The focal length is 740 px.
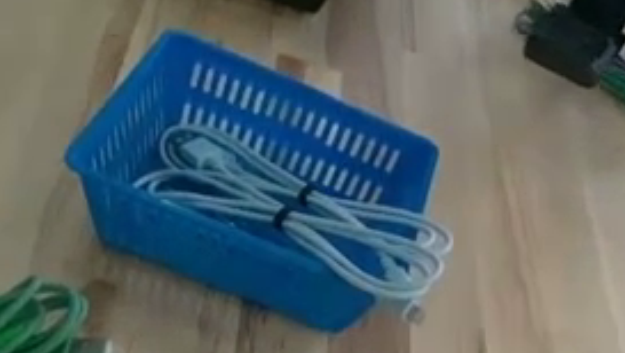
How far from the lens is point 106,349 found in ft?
0.813

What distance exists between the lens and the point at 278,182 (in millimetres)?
385

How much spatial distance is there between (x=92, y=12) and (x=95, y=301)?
0.213 m

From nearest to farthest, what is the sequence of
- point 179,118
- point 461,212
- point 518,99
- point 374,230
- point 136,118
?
point 374,230 < point 136,118 < point 179,118 < point 461,212 < point 518,99

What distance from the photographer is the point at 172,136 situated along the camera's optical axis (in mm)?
411

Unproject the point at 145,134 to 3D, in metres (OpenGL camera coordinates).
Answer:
(-0.084, 0.020, -0.397)

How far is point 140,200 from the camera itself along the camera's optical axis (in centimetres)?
32.4

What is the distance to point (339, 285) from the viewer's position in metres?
0.328

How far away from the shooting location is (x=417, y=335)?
14.98 inches

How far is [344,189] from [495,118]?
0.170 m

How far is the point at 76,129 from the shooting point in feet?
1.366

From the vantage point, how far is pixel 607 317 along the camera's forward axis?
1.408 ft

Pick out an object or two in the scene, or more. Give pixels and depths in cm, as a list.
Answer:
- blue basket (248, 195): 37.1 cm

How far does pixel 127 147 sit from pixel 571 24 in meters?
0.328

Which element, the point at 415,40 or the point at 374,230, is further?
the point at 415,40

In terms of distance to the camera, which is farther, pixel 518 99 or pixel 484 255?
pixel 518 99

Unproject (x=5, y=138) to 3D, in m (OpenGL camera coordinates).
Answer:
(-0.153, 0.018, -0.397)

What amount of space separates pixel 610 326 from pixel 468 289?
0.095 meters
